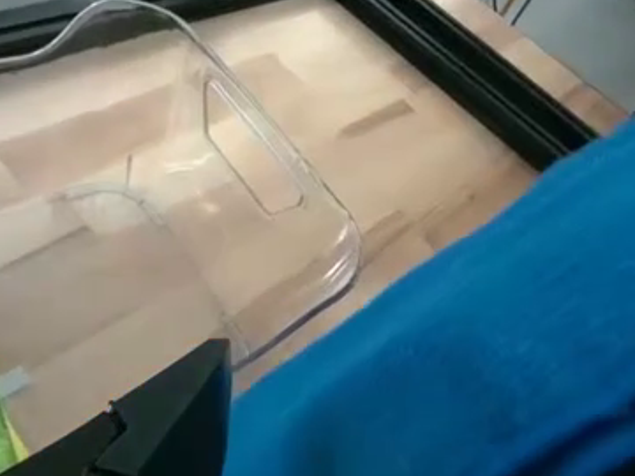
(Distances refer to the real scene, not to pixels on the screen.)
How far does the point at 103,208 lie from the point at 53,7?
16.3cm

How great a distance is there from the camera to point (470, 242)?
0.342 ft

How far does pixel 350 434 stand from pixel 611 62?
298.9cm

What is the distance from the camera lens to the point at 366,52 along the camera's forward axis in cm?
49.2

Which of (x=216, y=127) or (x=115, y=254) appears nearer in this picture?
(x=115, y=254)

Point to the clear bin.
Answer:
(279, 207)

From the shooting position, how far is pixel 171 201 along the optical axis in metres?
0.326

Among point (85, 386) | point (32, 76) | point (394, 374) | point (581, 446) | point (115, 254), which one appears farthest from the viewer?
point (32, 76)

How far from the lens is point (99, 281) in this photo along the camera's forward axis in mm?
280

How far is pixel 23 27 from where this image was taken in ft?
1.157

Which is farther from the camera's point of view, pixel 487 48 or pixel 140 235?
pixel 487 48

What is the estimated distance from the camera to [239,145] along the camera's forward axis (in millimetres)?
373

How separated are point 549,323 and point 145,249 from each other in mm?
255

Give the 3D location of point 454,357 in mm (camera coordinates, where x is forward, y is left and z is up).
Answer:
(85, -20, -18)

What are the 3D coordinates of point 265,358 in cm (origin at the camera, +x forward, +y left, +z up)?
(28.6, 2.7, -6.1)

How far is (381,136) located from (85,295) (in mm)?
246

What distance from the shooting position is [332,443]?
97 mm

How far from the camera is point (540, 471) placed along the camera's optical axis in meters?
0.070
